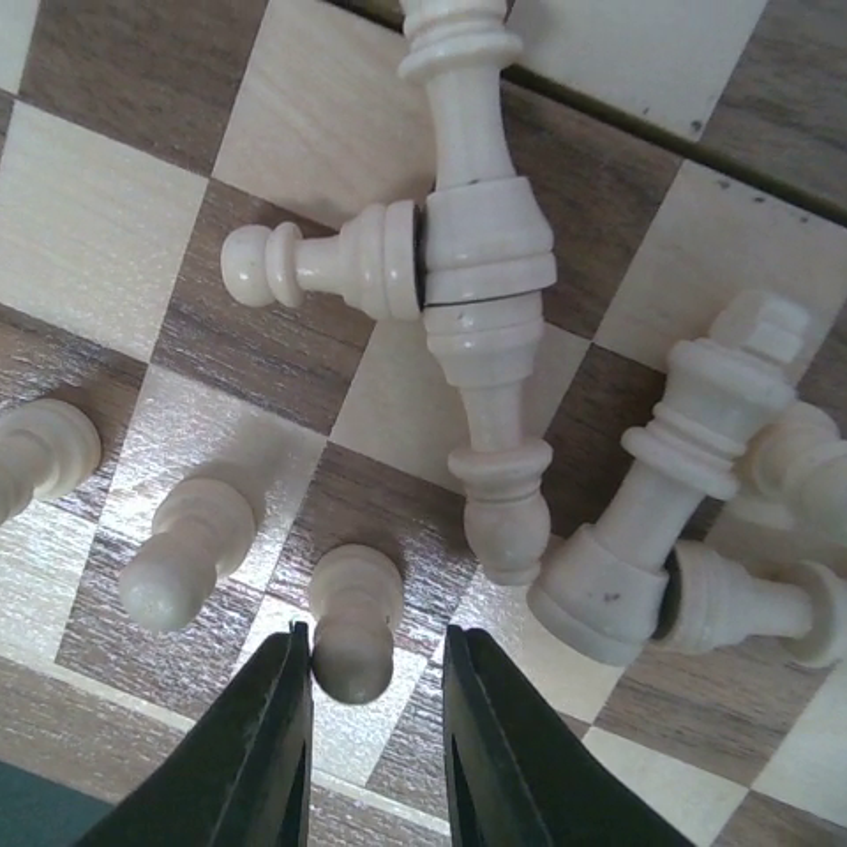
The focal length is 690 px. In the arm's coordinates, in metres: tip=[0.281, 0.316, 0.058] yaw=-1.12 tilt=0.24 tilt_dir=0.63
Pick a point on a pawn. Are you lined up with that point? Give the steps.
Pawn: at (39, 450)
Where the gripper would land: (376, 665)
Offset right in the image ≈ -0.050 m
Offset up in the image ≈ 0.028 m
Image right, in the arm's axes = (cos(yaw), sin(yaw)) = (cos(-1.12), sin(-1.12)) = (0.436, -0.900)
Image up, in the arm's axes = (-sin(yaw), cos(yaw)) = (0.900, 0.436)
Move = offset right × image right + offset up × image up = -0.050 × (0.436, -0.900) + 0.028 × (0.900, 0.436) = (0.003, 0.057) m
New position = tip + move = (0.281, 0.316) + (0.003, 0.057) = (0.284, 0.373) m
Length of the move = √(0.003² + 0.057²) = 0.057 m
Lined up (within 0.02 m)? 0.057 ≥ 0.02, so no
